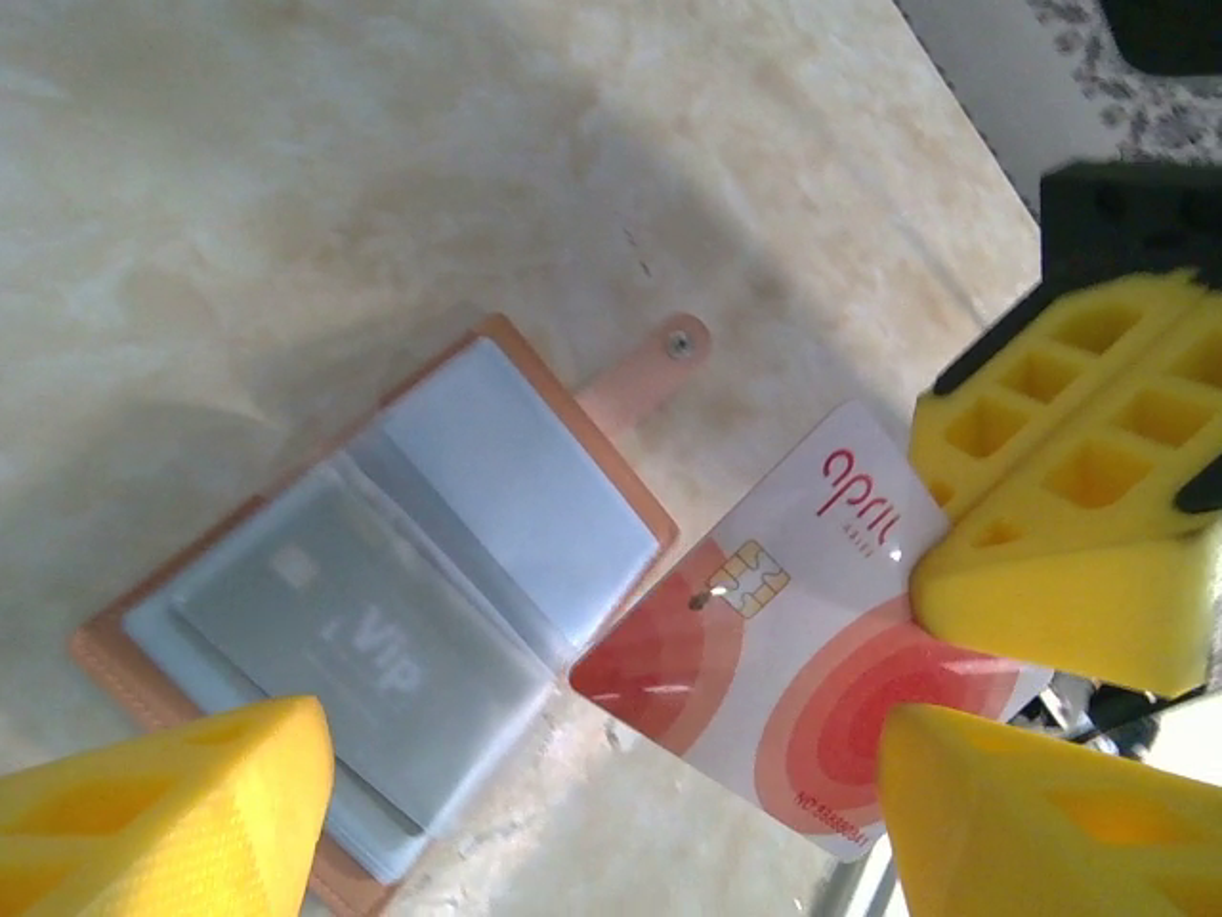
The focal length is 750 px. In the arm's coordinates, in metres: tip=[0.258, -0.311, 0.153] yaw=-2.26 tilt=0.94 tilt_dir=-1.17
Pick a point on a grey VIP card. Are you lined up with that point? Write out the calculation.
Grey VIP card: at (363, 640)
Where the gripper would land, going straight down: (343, 732)
Offset right in the picture ≈ 0.002 m
Offset up in the picture ≈ 0.024 m
Picture right, in the arm's axes = (cos(yaw), sin(yaw)) = (cos(-2.26), sin(-2.26)) = (-0.636, -0.772)
Picture up, in the arm's axes = (-sin(yaw), cos(yaw)) = (0.772, -0.636)
Move = offset right × picture right + offset up × picture up = 0.002 × (-0.636, -0.772) + 0.024 × (0.772, -0.636) = (0.017, -0.017) m
New position = tip + move = (0.258, -0.311) + (0.017, -0.017) = (0.275, -0.328) m
Length of the move = √(0.017² + (-0.017)²) = 0.024 m
Lined up (within 0.02 m)? 0.024 ≥ 0.02, so no
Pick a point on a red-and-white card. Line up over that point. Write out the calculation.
Red-and-white card: at (812, 660)
Where the gripper would land, going straight down: (343, 732)
Offset right in the picture ≈ 0.035 m
Offset up in the picture ≈ 0.011 m
Picture right, in the arm's axes = (cos(yaw), sin(yaw)) = (cos(-2.26), sin(-2.26)) = (-0.636, -0.772)
Picture up, in the arm's axes = (-sin(yaw), cos(yaw)) = (0.772, -0.636)
Move = offset right × picture right + offset up × picture up = 0.035 × (-0.636, -0.772) + 0.011 × (0.772, -0.636) = (-0.014, -0.034) m
New position = tip + move = (0.258, -0.311) + (-0.014, -0.034) = (0.244, -0.345) m
Length of the move = √((-0.014)² + (-0.034)²) = 0.037 m
Lined up to begin with (within 0.02 m)? 0.037 ≥ 0.02, so no
